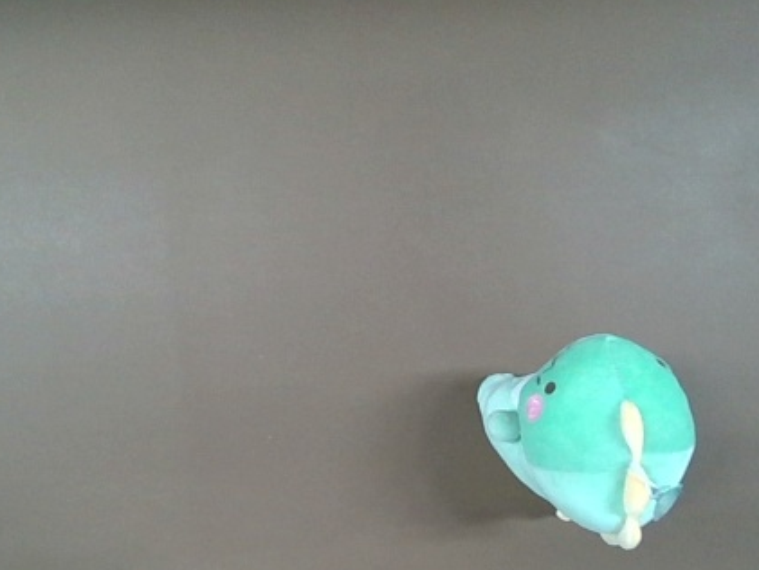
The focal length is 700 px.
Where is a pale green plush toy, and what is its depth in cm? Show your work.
Position in the image: (597, 428)
Edge pixels: (539, 370), (675, 499)
Span in the image = √((675 − 539)² + (499 − 370)²) = 187 px
Physical span ≈ 11.0 cm
Depth = focal length × physical span / span in the image = 700 × 11.0 / 187 = 41.2 cm
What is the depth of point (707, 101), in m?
0.555
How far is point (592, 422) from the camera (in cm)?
40.9
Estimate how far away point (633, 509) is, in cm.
40.7
